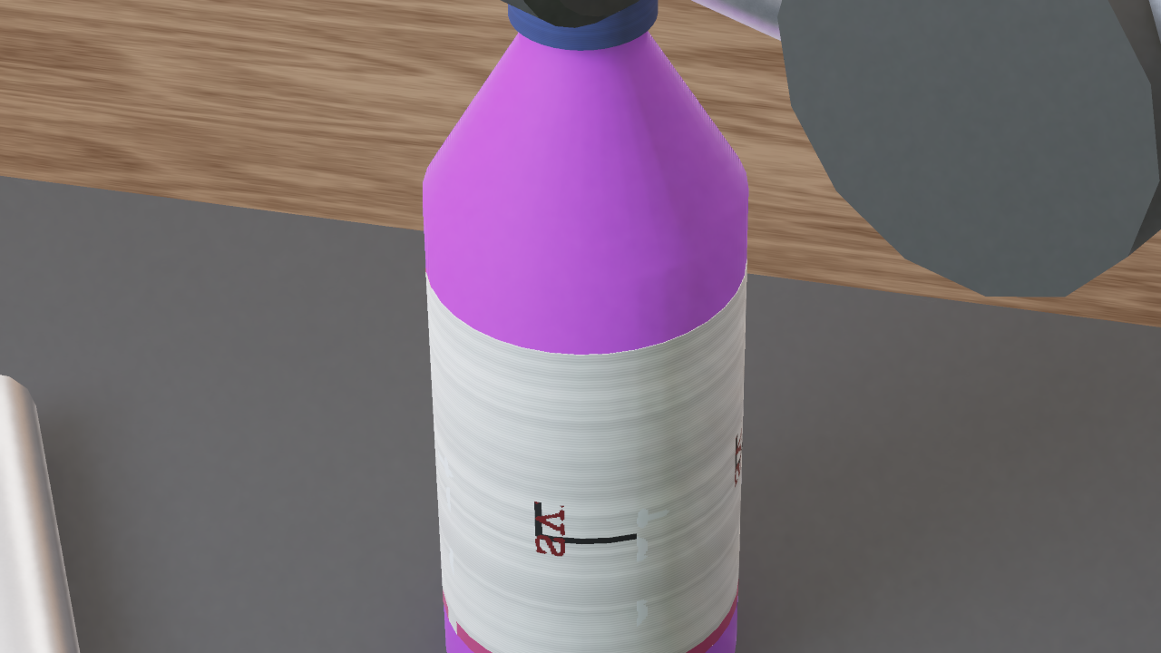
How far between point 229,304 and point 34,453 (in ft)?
0.32

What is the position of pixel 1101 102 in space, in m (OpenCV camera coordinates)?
(0.064, -0.027, 0.364)

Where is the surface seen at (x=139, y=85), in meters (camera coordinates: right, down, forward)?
(-0.179, -0.098, 1.213)

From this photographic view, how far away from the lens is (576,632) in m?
0.65

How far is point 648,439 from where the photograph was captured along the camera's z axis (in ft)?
2.04

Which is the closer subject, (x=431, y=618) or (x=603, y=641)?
(x=603, y=641)

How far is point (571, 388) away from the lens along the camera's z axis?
0.61 metres

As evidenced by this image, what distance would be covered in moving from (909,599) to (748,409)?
8.1 cm

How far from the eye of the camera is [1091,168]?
371 millimetres

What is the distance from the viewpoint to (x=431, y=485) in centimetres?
74.1

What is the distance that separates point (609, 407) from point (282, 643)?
0.13 meters

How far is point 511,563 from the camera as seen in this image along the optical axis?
0.65m

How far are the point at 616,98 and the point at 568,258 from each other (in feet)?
0.11

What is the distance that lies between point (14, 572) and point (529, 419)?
0.14 meters

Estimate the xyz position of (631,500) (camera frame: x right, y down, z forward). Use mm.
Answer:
(11, 37, 630)

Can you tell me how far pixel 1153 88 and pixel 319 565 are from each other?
39.2 centimetres

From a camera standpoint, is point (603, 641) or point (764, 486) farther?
point (764, 486)

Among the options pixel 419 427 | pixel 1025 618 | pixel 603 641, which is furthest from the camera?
pixel 419 427

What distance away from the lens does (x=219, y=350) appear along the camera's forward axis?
0.79 m

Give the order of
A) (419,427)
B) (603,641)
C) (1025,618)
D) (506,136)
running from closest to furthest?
(506,136) < (603,641) < (1025,618) < (419,427)

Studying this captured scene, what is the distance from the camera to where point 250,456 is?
0.75 metres

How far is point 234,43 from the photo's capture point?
118.9cm

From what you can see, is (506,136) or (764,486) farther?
(764,486)
